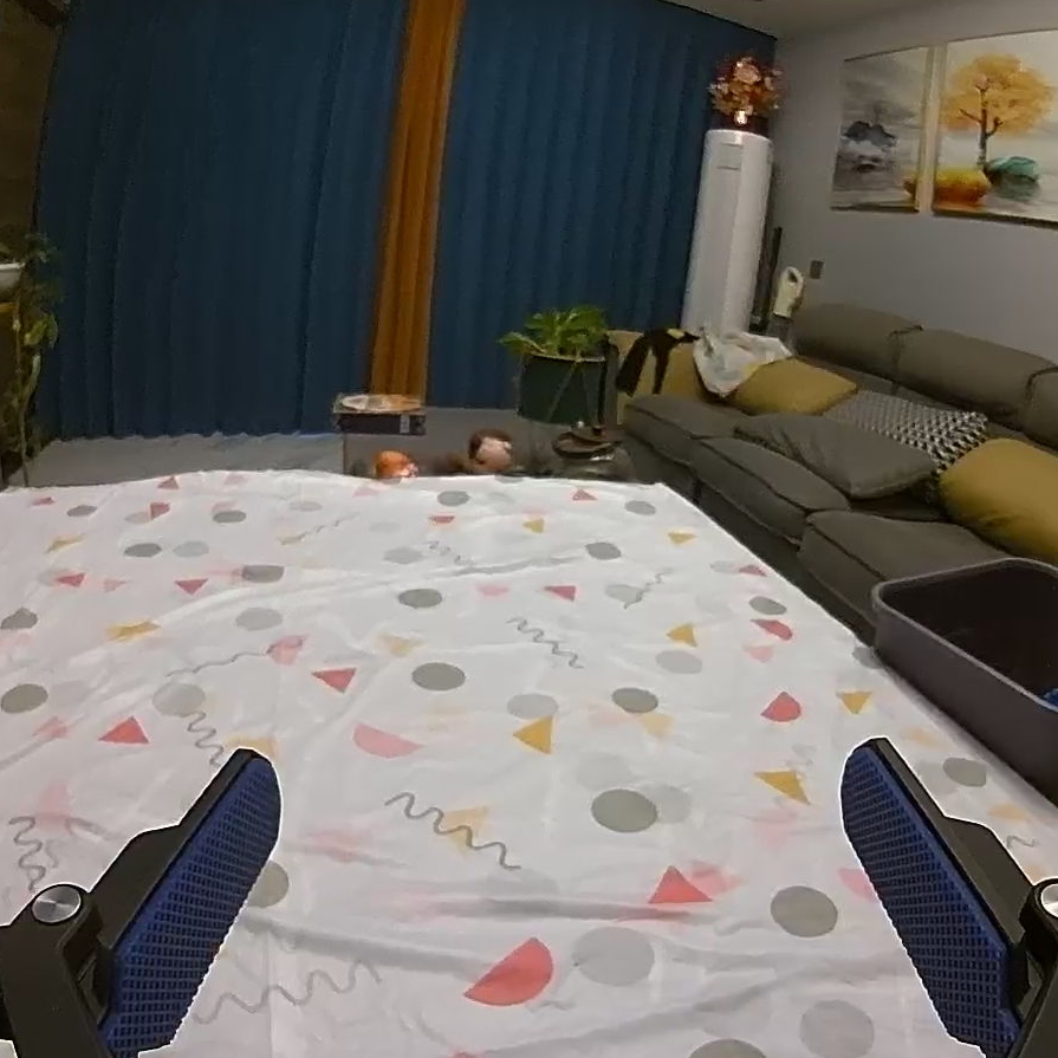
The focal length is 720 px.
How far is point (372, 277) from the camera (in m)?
3.103
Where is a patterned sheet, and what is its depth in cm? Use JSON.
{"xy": [559, 1014], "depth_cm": 22.8}
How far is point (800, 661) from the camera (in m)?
0.502
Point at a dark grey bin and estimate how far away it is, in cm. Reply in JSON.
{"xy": [1013, 630], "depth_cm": 59.1}
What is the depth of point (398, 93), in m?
2.774
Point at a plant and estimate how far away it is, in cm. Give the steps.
Pixel: (559, 331)
Edge pixels: (512, 332), (608, 332)
Apparent span = 608 − 512 = 96 px
Physical span ≈ 22.8 cm
Depth = focal length × physical span ÷ apparent span = 720 × 22.8 ÷ 96 = 171.0 cm
